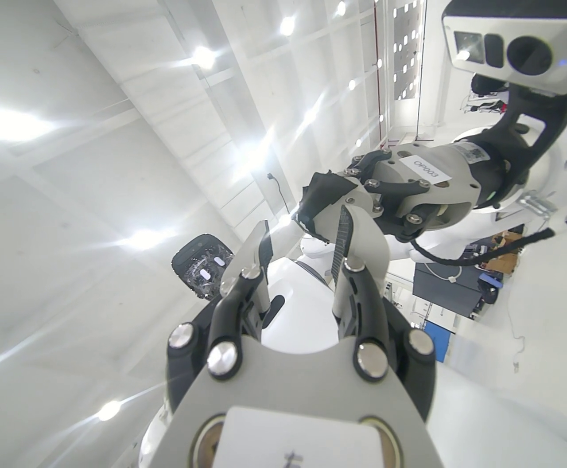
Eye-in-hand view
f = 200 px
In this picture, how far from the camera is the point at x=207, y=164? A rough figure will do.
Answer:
Around 335 centimetres.
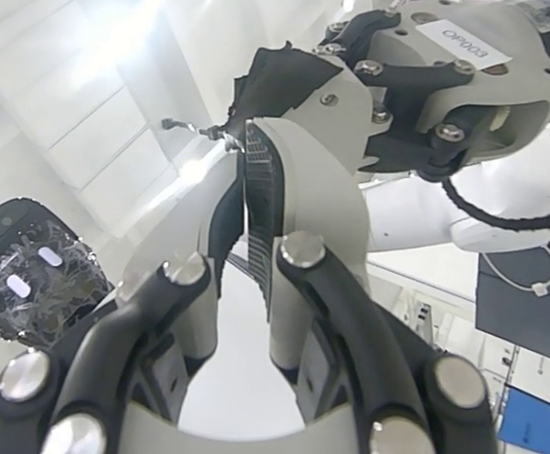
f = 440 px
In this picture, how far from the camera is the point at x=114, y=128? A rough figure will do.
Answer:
Around 395 centimetres.
